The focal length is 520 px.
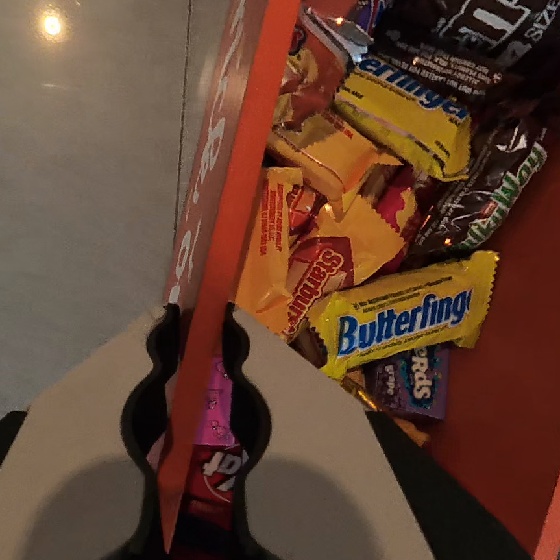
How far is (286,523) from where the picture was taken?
0.231 feet

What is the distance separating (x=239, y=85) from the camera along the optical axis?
5.93 inches

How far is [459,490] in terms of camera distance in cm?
8.0

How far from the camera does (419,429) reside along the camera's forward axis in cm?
22.5

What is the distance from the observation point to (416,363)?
0.699 ft

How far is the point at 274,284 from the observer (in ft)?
0.614
